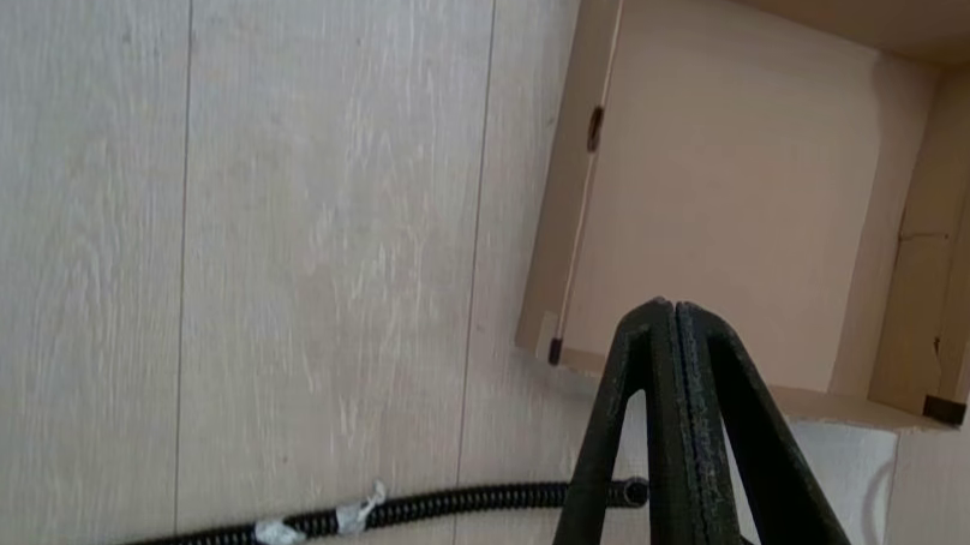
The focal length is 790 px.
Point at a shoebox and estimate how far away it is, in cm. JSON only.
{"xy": [810, 59], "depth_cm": 65.0}
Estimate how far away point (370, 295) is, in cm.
58.8
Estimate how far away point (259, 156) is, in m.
0.55
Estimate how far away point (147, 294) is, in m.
0.54
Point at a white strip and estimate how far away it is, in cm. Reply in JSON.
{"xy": [351, 511], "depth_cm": 58.6}
